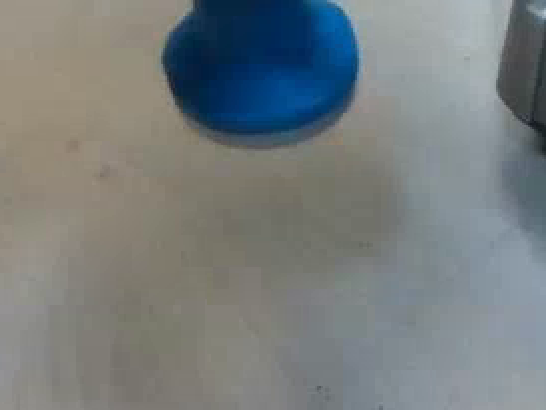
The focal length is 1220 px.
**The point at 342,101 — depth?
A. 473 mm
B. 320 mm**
B

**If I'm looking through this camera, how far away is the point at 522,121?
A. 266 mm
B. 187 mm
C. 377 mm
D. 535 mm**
C

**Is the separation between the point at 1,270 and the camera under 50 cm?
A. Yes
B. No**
A

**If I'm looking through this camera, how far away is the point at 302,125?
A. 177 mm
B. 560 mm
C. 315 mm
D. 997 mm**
C

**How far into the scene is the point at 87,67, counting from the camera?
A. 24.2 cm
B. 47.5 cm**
B

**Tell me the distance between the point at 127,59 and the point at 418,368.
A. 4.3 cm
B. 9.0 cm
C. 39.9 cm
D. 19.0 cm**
D

